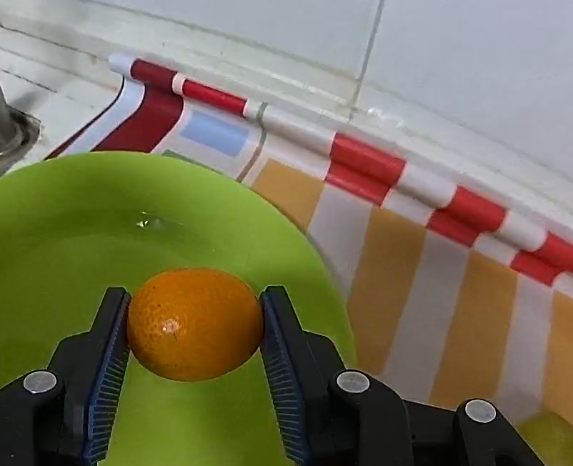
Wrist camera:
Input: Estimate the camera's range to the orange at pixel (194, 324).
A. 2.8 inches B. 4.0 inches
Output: B.
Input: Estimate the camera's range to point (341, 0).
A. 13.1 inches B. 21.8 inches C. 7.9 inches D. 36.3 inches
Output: C.
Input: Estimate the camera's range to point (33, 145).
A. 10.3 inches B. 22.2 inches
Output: A.
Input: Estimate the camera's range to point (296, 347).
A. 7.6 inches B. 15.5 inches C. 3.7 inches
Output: C.
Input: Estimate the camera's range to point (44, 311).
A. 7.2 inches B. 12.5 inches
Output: A.
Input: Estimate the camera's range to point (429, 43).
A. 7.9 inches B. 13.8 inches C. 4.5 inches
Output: A.
